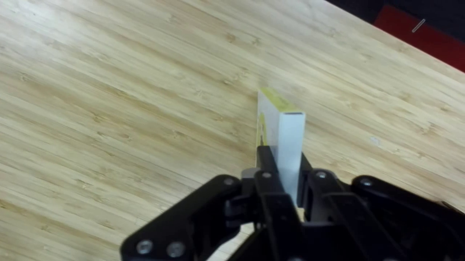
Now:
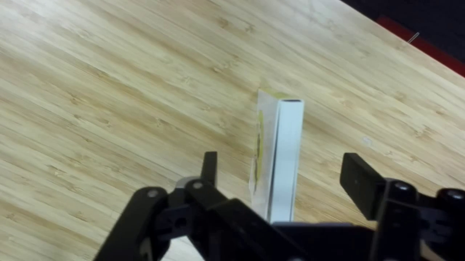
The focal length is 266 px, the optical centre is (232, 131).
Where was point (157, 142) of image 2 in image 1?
[175, 152]
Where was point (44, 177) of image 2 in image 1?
[73, 190]
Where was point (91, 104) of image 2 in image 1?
[112, 121]
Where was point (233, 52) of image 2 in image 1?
[241, 64]
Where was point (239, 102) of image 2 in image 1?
[249, 111]
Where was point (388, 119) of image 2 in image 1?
[393, 119]
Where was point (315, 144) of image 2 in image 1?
[324, 146]
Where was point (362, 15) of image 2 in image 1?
[363, 22]
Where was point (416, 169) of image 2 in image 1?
[424, 164]
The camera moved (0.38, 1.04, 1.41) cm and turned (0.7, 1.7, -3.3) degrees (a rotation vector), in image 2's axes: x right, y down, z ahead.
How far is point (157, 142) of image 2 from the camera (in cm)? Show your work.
Match in image 1: (175, 152)
Lens distortion: small
With the camera's turn undone = (175, 152) rotated by (-0.7, -1.7, 3.3) degrees = (165, 152)
Shift in y = 152 - 142 = 10 px
Pixels from centre = 152 - 131 = 21 px
Depth = (focal length * move down - pixels from centre * move ahead) / shift = (266 * 1.04 - 21 * 1.41) / 10 = (276.64 - 29.61) / 10 = 247.03 / 10 = 24.7 cm
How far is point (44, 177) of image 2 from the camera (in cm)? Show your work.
Match in image 1: (73, 190)
Lens distortion: small
With the camera's turn undone = (73, 190) rotated by (-0.7, -1.7, 3.3) degrees = (58, 185)
Shift in x = 58 - 44 = 14 px
Pixels from centre = 58 - 232 = -174 px
Depth = (focal length * move right - pixels from centre * move ahead) / shift = (266 * 0.38 - (-174) * 1.41) / 14 = (101.08 - (-245.34)) / 14 = 346.42 / 14 = 24.7 cm
